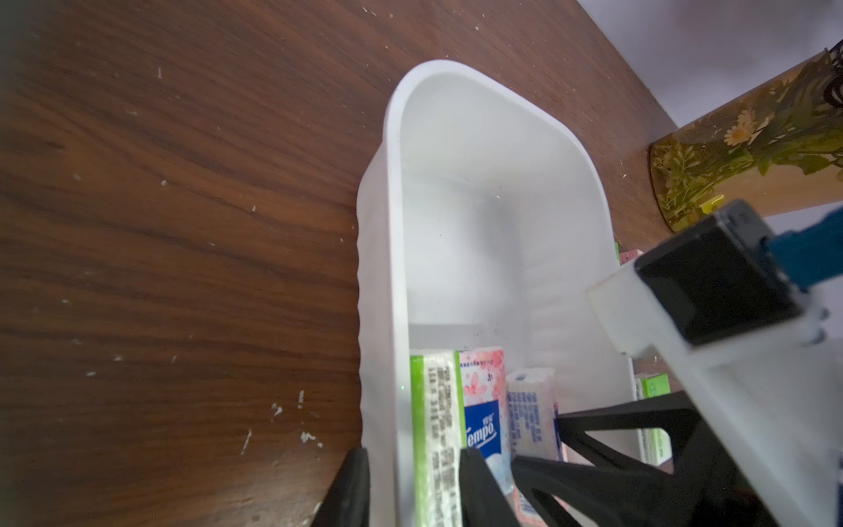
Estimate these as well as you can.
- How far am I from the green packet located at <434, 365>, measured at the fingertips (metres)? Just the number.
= 0.030
